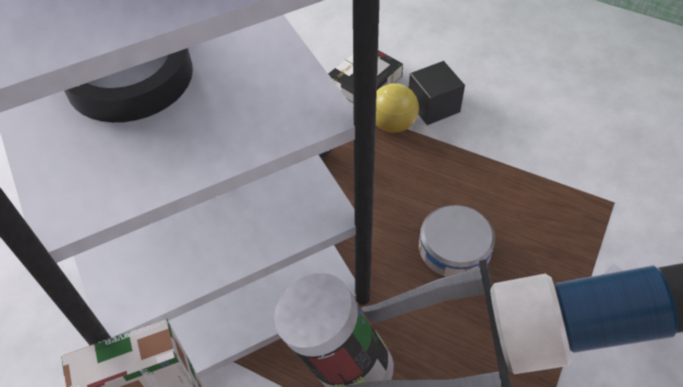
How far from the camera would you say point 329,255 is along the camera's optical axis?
75.0 centimetres

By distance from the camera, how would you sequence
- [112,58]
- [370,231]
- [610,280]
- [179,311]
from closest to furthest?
[112,58]
[610,280]
[179,311]
[370,231]

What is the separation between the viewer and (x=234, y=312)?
0.71 metres

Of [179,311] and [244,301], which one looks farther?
[244,301]

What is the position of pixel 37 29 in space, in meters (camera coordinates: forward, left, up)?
(0.358, 0.169, 0.091)

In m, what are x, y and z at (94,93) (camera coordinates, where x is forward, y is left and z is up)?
(0.489, 0.187, 0.075)

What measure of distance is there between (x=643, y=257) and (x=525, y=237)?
0.14 meters

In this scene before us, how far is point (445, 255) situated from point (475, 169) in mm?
164

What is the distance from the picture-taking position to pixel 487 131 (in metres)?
0.88

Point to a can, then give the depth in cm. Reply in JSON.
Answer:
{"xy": [456, 239], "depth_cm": 73.5}

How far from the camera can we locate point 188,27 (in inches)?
14.12

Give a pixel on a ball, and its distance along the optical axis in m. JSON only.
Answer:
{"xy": [395, 108], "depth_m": 0.830}

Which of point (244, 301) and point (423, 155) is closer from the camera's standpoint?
point (244, 301)

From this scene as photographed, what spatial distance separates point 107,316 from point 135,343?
0.06 metres

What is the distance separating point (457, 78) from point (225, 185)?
1.580 ft

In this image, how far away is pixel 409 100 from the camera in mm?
836

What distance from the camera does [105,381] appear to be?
19.43 inches

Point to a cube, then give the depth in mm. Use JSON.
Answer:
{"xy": [436, 92], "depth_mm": 849}

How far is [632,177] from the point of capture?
2.712ft

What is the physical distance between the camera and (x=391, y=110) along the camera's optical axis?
2.728ft
